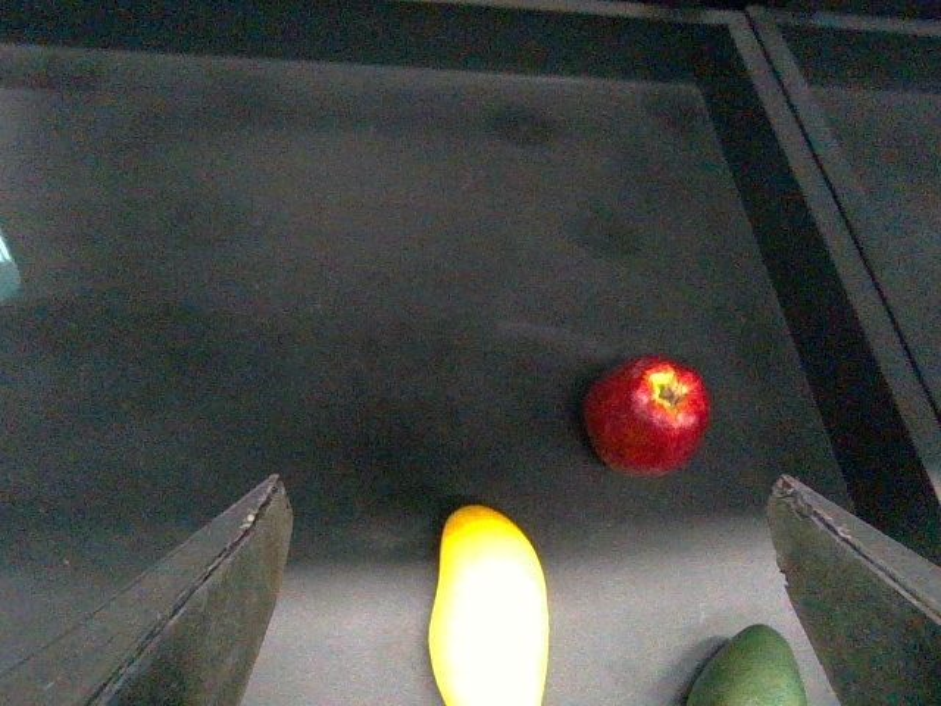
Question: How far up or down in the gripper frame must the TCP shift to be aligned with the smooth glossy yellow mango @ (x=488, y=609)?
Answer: 19 cm down.

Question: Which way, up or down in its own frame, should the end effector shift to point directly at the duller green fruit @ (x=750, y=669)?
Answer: Down.

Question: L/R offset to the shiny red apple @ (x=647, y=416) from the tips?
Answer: 9 cm to the right.

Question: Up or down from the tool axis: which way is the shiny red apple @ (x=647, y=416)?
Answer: Down.

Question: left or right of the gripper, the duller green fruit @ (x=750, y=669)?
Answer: Right.

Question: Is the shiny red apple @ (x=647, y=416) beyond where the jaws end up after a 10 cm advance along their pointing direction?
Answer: Yes.

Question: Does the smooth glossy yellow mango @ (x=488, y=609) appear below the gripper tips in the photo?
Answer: Yes.

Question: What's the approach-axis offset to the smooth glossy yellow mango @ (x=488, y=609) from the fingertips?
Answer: 12 cm.

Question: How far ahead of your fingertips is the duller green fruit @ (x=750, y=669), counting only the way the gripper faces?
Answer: 11 cm.

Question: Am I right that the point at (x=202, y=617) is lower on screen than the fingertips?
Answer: Yes.

